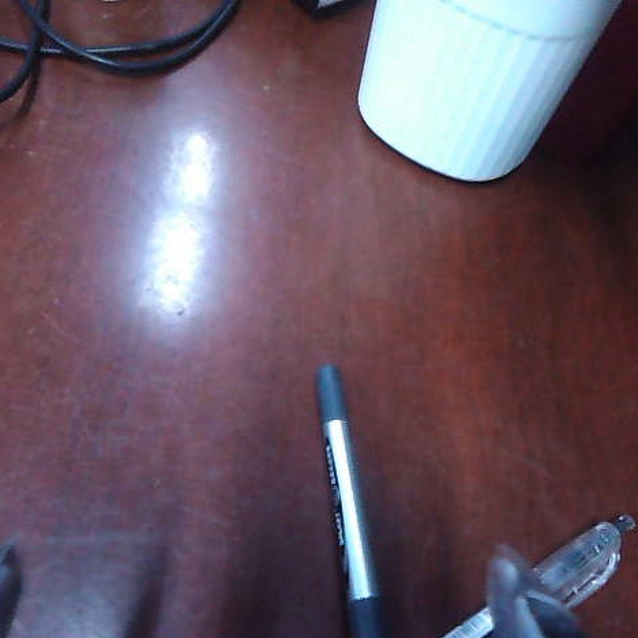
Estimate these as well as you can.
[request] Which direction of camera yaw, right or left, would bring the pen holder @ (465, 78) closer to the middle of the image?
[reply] Right.
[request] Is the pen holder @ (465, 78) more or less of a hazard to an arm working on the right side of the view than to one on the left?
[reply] More.
